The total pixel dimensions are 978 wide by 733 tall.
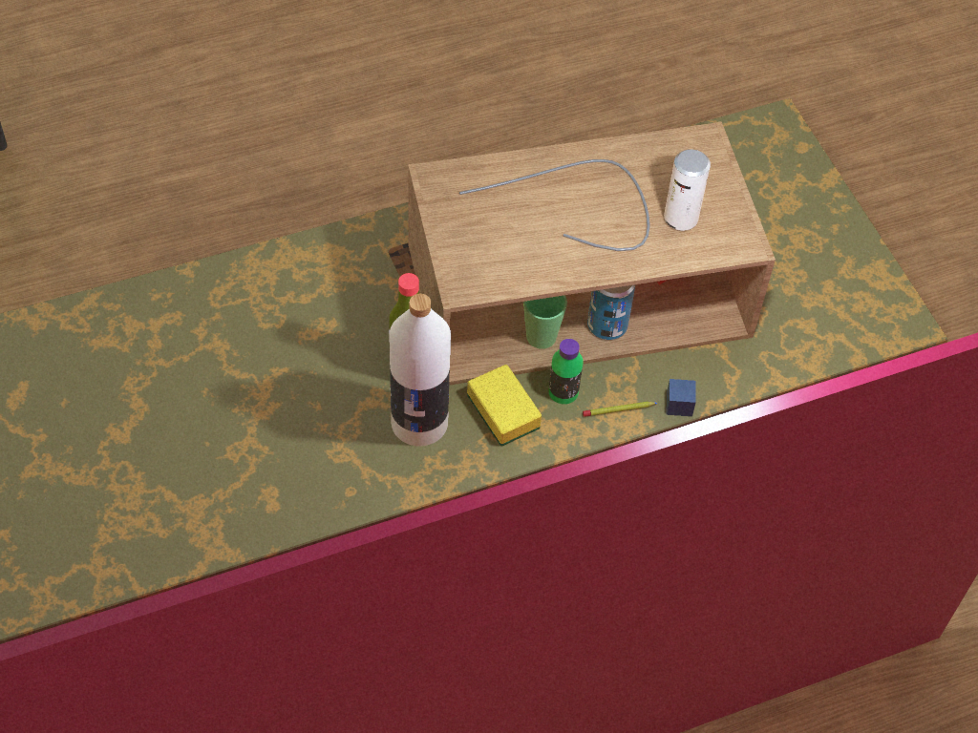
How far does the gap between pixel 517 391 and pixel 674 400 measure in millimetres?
243

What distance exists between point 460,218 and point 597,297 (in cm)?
24.6

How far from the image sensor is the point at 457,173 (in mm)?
2620

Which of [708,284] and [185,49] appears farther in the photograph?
[185,49]

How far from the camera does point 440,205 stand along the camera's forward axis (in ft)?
8.47

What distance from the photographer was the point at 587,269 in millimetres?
2522

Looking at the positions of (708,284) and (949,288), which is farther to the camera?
(949,288)

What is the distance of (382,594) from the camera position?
209.0 cm

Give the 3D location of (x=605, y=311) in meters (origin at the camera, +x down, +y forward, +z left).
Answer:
(-0.086, 2.624, -0.181)

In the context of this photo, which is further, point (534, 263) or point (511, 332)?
point (511, 332)

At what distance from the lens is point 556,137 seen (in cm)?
375.5

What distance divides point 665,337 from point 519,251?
31.3 centimetres

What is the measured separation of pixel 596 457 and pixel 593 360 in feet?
2.08

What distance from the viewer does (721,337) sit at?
2699mm

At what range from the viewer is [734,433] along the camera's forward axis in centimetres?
209.9

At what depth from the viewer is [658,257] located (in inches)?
99.99

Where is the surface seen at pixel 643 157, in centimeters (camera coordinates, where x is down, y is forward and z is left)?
(-33.1, 265.3, -24.3)
